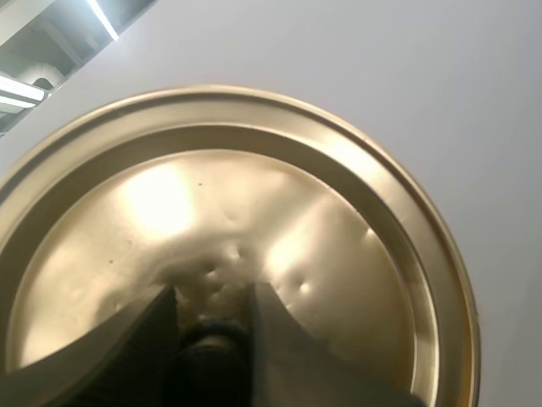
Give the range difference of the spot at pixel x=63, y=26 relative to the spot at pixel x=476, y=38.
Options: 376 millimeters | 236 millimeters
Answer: 236 millimeters
